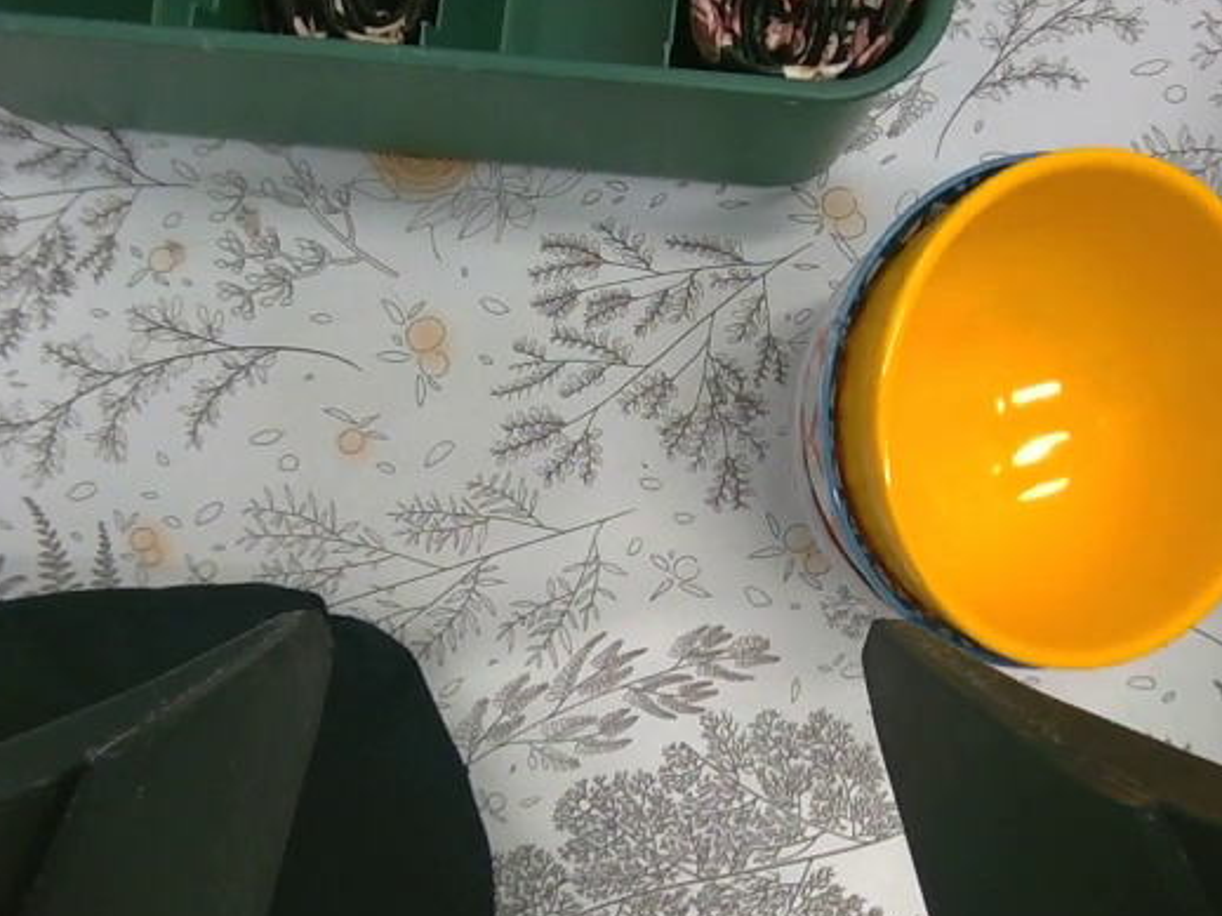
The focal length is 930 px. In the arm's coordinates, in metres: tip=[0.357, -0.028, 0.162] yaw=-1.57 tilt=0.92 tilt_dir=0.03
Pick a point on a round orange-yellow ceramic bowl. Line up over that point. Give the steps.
Round orange-yellow ceramic bowl: pixel (1058, 399)
Where the gripper would land: (618, 601)
Gap right in the image ≈ 0.112 m
Gap up in the image ≈ 0.054 m
Image right, in the arm's axes = (cos(yaw), sin(yaw)) = (cos(-1.57), sin(-1.57)) = (0.001, -1.000)
Image up, in the arm's axes = (-sin(yaw), cos(yaw)) = (1.000, 0.001)
Move = gap right × image right + gap up × image up = 0.112 × (0.001, -1.000) + 0.054 × (1.000, 0.001) = (0.054, -0.112) m
New position = tip + move = (0.357, -0.028) + (0.054, -0.112) = (0.411, -0.140) m
Length of the move = √(0.054² + (-0.112)²) = 0.124 m
Lined up before moving (within 0.02 m)? 0.124 ≥ 0.02, so no
